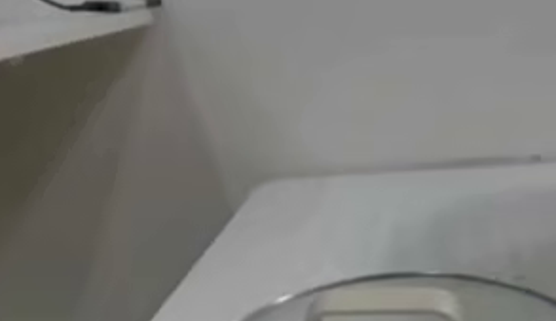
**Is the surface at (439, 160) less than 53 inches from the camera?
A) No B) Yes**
B

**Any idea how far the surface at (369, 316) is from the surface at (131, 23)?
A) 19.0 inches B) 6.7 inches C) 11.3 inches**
A

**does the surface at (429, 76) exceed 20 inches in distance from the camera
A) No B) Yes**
B

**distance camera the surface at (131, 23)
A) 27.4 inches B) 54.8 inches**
A

